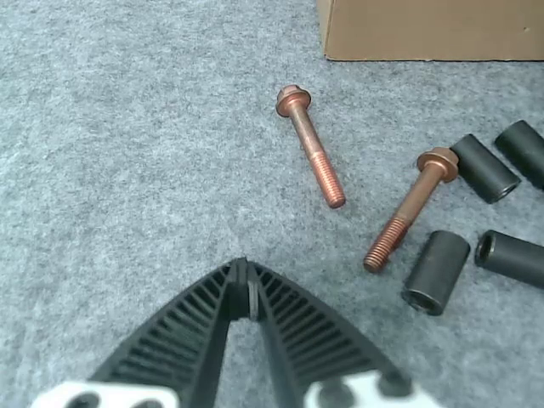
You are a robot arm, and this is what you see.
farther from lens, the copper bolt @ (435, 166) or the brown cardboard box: brown cardboard box
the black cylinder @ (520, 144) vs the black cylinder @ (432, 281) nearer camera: black cylinder @ (432, 281)
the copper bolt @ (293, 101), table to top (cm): 1.8
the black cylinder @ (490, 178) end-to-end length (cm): 3.4
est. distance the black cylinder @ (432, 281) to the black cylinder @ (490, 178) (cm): 6.5
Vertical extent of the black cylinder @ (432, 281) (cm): 1.6
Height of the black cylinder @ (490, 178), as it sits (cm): 1.7
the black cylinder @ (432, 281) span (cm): 3.7
